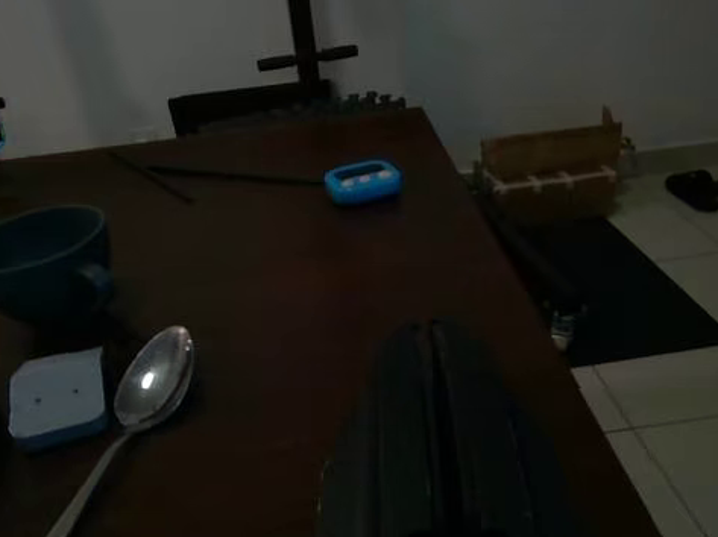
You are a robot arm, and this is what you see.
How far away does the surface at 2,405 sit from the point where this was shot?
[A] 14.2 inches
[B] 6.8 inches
A
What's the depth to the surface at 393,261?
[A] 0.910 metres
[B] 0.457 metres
B
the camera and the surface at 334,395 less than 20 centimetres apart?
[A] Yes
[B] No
B
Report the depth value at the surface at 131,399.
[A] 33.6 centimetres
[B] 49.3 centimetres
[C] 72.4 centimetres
A
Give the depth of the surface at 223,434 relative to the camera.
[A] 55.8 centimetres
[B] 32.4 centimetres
B
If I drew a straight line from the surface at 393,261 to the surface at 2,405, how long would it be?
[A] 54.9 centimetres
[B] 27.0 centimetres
B
